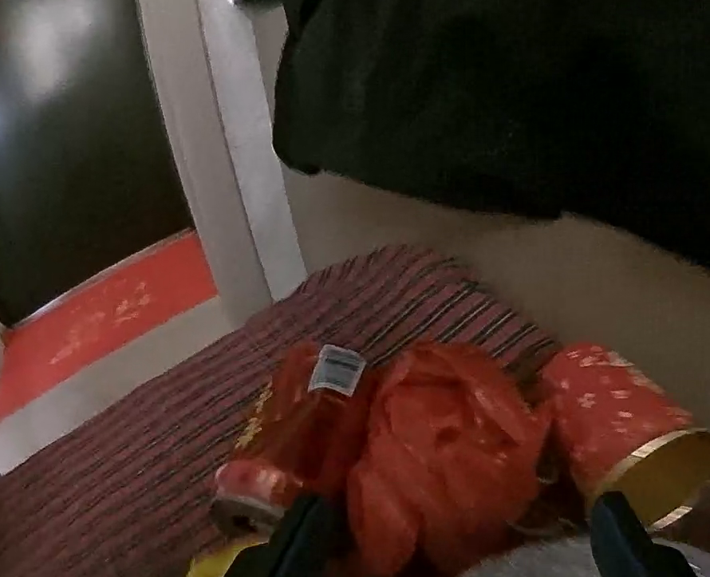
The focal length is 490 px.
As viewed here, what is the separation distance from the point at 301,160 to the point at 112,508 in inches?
11.67

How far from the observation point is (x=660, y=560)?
0.218 feet

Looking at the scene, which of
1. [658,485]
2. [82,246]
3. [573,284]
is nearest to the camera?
[658,485]

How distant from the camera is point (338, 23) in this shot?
0.33m

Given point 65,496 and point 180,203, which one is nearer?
point 65,496

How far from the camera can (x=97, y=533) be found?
0.25 meters

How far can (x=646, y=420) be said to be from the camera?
6.34 inches

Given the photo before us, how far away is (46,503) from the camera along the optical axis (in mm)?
277

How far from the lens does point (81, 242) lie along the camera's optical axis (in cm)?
190.0

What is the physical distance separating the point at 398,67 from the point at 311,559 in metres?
0.28

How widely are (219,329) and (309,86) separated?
110.2 cm

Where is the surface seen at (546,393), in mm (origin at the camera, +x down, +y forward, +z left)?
(46, 206, -86)

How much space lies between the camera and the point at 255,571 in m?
0.08

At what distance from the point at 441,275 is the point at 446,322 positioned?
4.4 cm

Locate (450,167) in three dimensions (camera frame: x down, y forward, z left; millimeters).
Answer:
(-75, 292, -55)

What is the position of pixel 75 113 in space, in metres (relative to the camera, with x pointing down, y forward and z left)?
(-0.743, 1.684, 1.163)

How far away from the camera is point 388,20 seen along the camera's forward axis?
0.28 m

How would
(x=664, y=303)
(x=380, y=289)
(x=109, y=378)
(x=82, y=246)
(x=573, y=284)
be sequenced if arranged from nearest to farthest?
(x=664, y=303) < (x=573, y=284) < (x=380, y=289) < (x=109, y=378) < (x=82, y=246)

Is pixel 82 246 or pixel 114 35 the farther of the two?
pixel 82 246

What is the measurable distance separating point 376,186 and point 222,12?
403 millimetres

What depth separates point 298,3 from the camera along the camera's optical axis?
1.207 ft

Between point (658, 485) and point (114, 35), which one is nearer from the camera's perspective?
point (658, 485)

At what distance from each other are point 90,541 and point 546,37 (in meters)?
0.36
